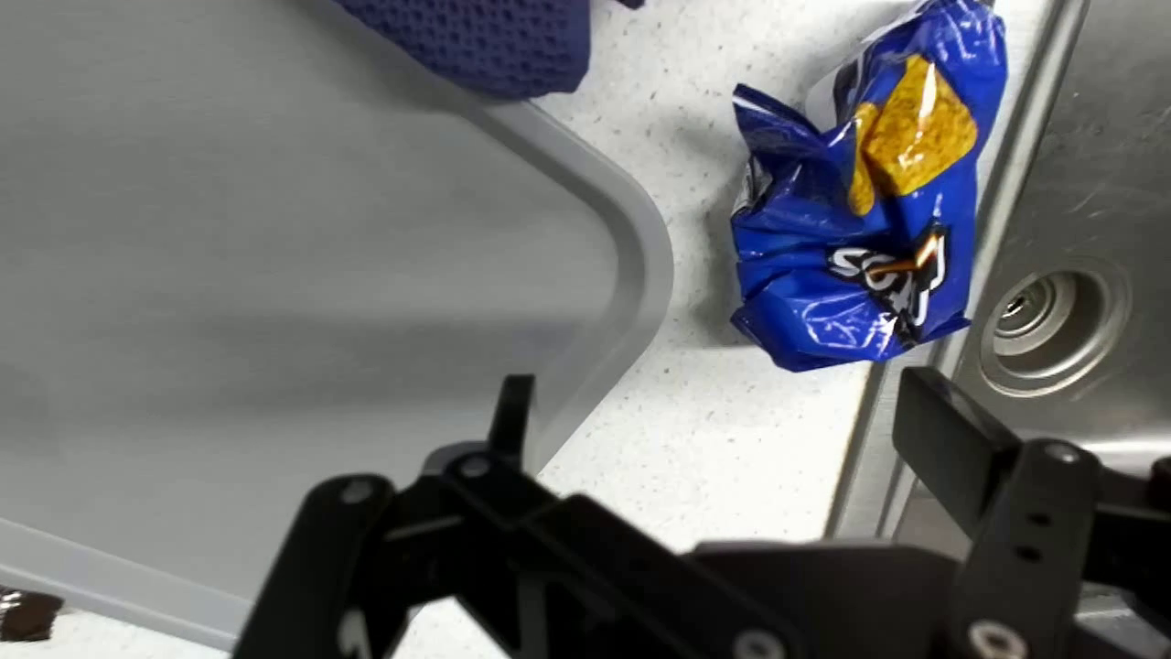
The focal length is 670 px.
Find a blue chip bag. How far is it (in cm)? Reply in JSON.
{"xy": [858, 221], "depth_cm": 22.1}
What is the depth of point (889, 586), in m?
0.09
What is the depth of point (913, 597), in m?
0.08
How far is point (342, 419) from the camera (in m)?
0.30
